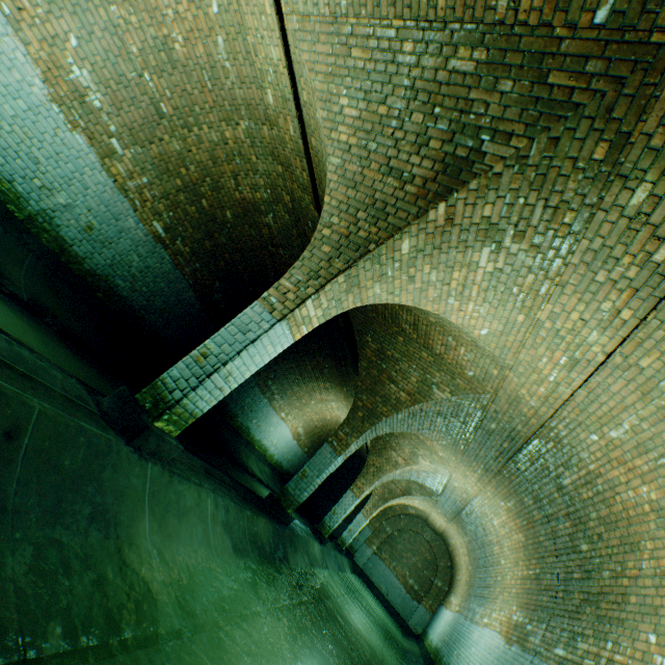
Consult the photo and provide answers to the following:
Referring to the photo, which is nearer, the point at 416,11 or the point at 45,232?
the point at 416,11

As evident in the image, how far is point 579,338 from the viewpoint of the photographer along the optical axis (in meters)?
3.91

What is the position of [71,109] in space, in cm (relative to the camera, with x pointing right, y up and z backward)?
(-412, 351, -524)

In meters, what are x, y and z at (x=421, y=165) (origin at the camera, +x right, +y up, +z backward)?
(0.95, 1.78, -3.55)

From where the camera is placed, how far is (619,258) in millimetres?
3062

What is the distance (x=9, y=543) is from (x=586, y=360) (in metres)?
5.30

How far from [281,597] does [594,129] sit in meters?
6.43

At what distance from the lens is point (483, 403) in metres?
6.51

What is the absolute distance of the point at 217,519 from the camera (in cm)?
414

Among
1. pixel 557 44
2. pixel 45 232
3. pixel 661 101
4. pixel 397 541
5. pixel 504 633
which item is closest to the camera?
pixel 661 101

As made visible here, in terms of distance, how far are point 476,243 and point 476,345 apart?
2.22 m

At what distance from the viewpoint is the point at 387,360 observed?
7762 mm

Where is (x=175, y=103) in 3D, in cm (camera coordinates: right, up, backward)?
(-276, 401, -582)

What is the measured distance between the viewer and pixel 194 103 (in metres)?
5.86

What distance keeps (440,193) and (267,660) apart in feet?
16.7

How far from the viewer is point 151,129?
5.98 metres

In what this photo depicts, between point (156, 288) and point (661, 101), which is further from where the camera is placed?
point (156, 288)

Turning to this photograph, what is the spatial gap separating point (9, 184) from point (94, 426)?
5112 millimetres

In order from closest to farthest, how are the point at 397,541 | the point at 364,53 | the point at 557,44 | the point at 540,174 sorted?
1. the point at 557,44
2. the point at 540,174
3. the point at 364,53
4. the point at 397,541

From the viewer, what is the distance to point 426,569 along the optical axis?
18234mm

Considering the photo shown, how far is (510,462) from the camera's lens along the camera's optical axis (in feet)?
23.9

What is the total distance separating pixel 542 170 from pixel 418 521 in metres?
20.6

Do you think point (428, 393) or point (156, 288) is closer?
point (428, 393)
